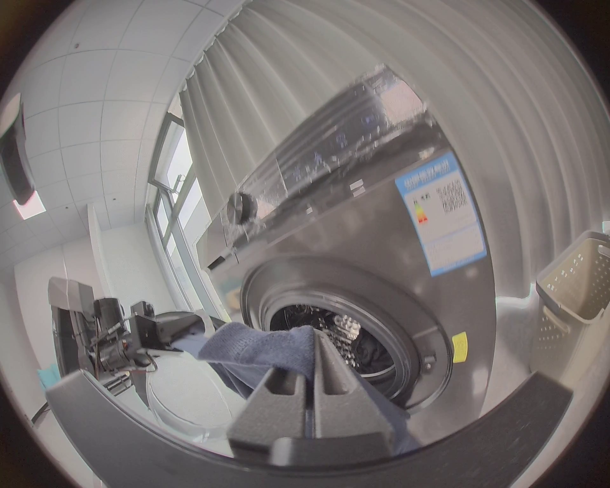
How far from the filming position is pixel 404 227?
0.155 metres

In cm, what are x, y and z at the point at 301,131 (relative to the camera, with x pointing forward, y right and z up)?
(18.7, -0.6, 14.3)

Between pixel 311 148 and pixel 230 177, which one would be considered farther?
pixel 230 177

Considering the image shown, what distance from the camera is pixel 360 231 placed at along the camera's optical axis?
0.597 ft

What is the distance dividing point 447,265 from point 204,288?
273.9 cm

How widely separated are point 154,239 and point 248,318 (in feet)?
12.306

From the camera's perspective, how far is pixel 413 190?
14.2 cm

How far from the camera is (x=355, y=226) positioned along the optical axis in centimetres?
18.3

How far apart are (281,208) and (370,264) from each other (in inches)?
5.41

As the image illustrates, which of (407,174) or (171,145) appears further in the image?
(171,145)

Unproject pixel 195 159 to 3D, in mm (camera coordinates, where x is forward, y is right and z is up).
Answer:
(1181, -961, 732)

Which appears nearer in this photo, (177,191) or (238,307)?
(238,307)

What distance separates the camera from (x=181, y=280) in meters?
2.621

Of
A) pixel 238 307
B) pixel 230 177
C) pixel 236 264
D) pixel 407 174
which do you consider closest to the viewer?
pixel 407 174

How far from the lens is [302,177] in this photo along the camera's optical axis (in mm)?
193

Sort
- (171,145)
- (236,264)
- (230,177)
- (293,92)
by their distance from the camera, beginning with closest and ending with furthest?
(236,264), (293,92), (230,177), (171,145)

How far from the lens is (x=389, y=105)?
0.399ft

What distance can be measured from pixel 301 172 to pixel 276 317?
0.314 m

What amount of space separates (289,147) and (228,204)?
15.4 cm

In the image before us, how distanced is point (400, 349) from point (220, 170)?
49.96 inches

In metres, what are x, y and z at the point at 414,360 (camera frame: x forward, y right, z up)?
(0.187, 0.165, -0.177)

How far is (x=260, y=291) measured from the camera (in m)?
0.327
